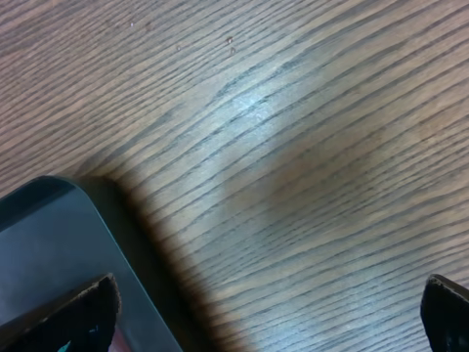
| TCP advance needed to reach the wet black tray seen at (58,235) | 10.7 centimetres |
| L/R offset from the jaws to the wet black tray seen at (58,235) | left by 14.6 centimetres |
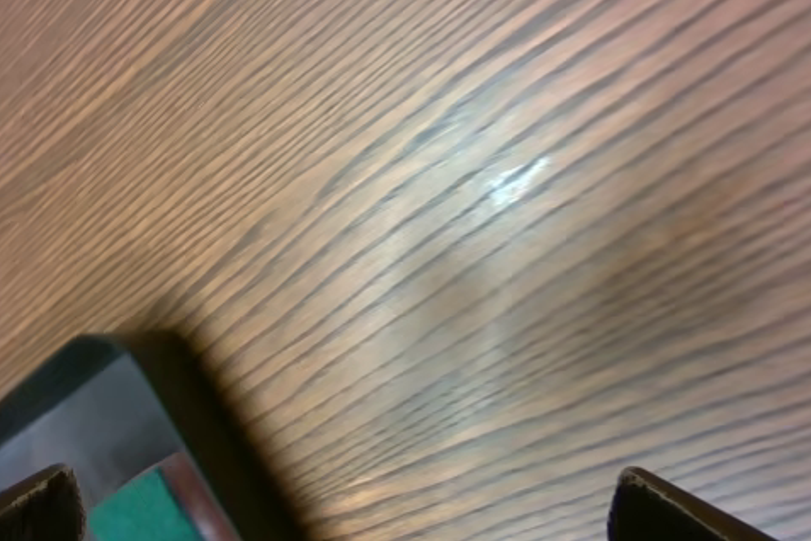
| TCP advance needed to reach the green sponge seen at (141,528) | 10.8 centimetres |
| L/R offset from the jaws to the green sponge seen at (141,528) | left by 9.1 centimetres |
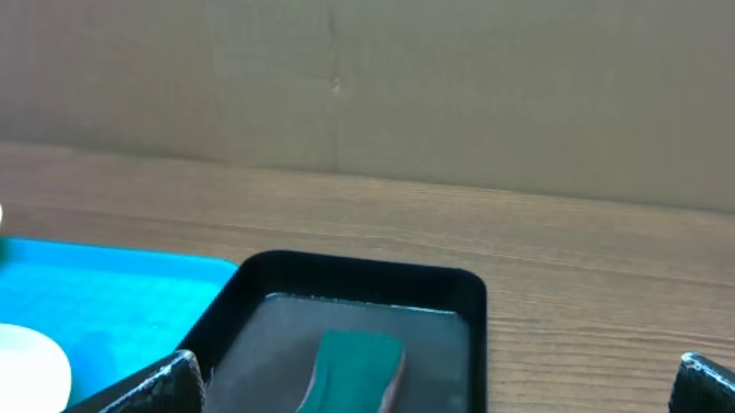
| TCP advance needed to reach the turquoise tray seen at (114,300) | 24.0 centimetres |
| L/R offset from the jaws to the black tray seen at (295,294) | left by 11.5 centimetres |
